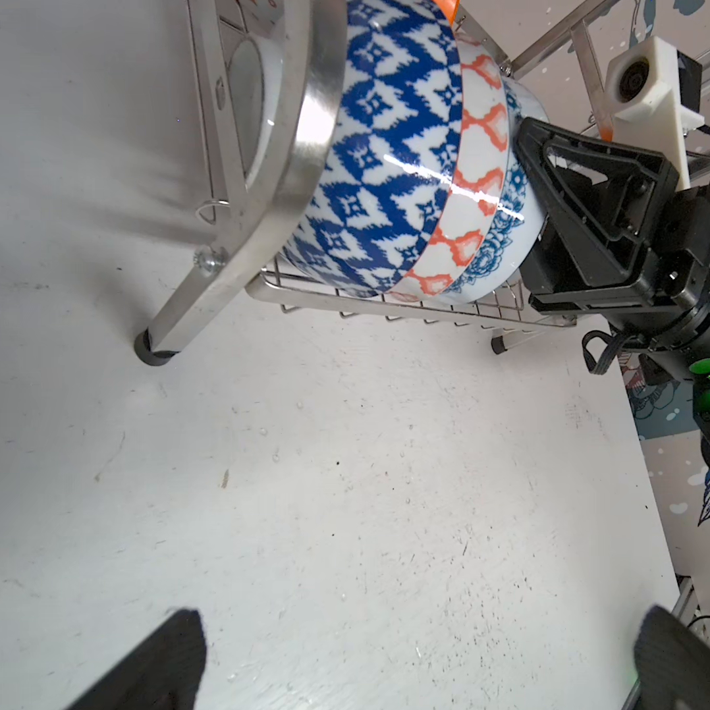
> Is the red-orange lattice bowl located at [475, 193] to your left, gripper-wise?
no
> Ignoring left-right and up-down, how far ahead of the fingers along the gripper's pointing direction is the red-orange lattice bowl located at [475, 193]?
5.0 in more.
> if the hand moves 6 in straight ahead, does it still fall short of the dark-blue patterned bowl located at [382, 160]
no
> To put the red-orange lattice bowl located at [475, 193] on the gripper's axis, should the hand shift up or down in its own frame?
It's up.
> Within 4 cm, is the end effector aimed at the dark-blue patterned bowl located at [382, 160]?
no
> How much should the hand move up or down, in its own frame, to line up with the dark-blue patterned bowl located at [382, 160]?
Move the gripper 3.2 in up.
